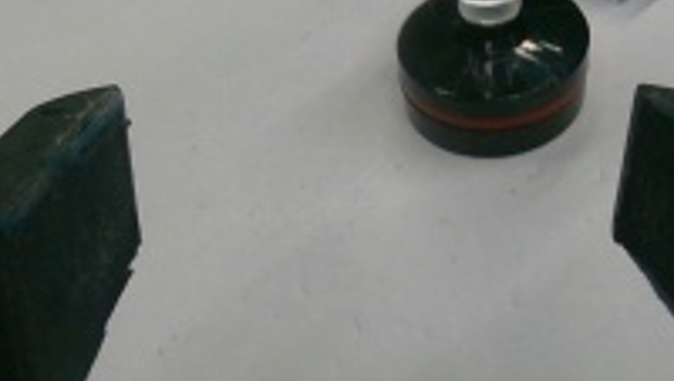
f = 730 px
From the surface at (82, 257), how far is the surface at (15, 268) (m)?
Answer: 0.015 m
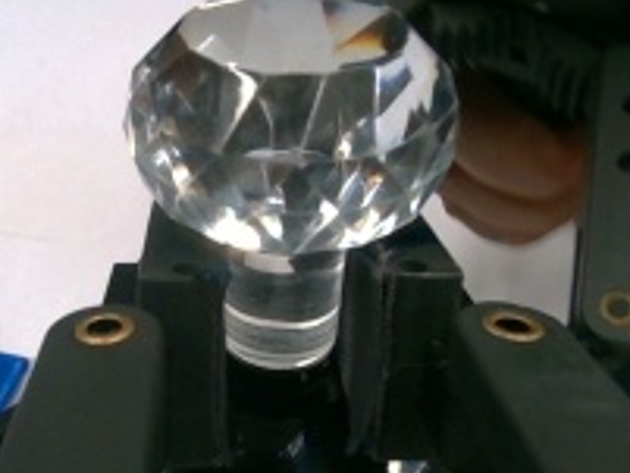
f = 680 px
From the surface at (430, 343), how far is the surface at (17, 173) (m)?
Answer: 0.269 m
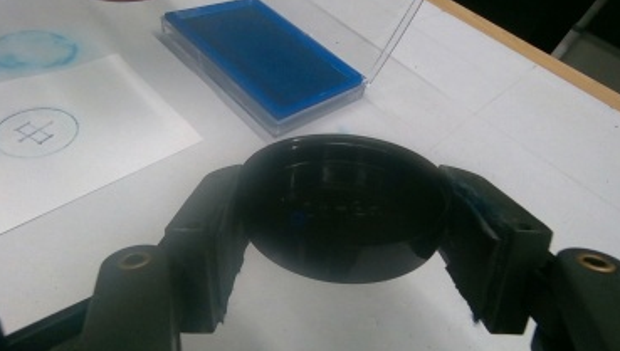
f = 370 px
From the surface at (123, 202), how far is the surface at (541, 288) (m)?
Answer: 0.176 m
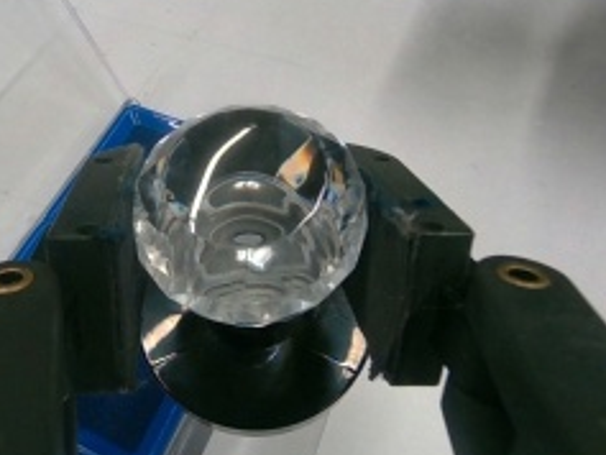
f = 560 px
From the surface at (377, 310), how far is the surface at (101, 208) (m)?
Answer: 0.048 m
